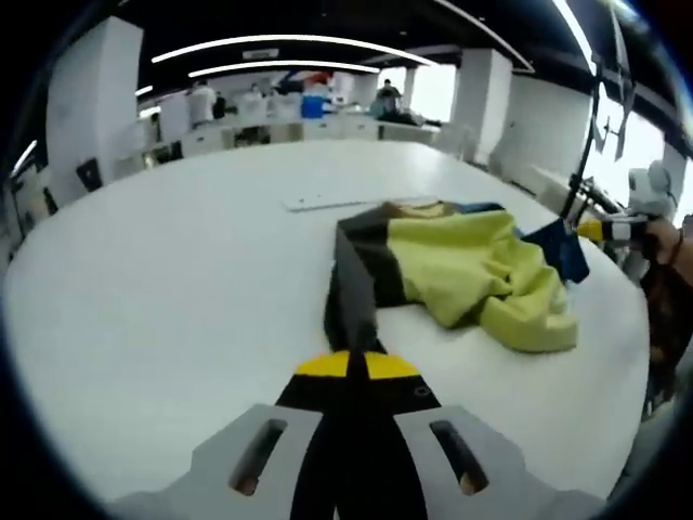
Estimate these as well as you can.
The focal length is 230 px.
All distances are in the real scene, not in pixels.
The distance separating the spot at column 311, row 202 and the spot at column 473, row 262 is roughly ten inches.
The depth of the spot at column 493, row 278 is seven inches.
Comparing the spot at column 532, row 145 with the spot at column 198, row 94, the nearer to the camera is the spot at column 198, row 94.
The depth of the spot at column 311, row 202 is fourteen inches.
The actual distance between the spot at column 532, row 145 and the spot at column 198, row 94 is close to two hundred thirty-seven inches.
Of the pair the spot at column 252, row 386 and the spot at column 530, row 258, the one farther out is the spot at column 530, row 258.
In camera coordinates, the spot at column 473, row 262 has a depth of ten inches.
The direct distance between the spot at column 493, row 278 and the spot at column 252, row 386 works out to nine inches.
